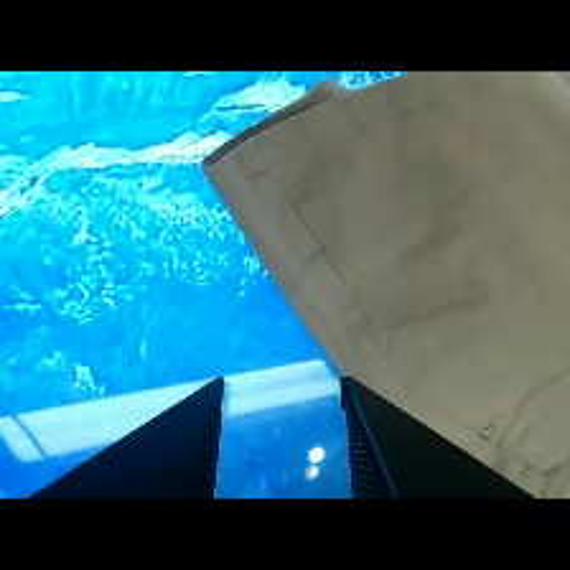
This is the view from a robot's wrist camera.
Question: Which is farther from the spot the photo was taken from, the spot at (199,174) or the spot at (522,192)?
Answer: The spot at (522,192) is the farther one.

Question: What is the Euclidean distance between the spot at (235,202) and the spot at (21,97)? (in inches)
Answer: Somewhere around 4.0 in.

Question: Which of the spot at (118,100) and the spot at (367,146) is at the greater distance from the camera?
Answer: The spot at (367,146) lies farther out.

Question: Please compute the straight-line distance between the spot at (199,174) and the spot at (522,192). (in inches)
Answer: My estimate is 7.0 in.

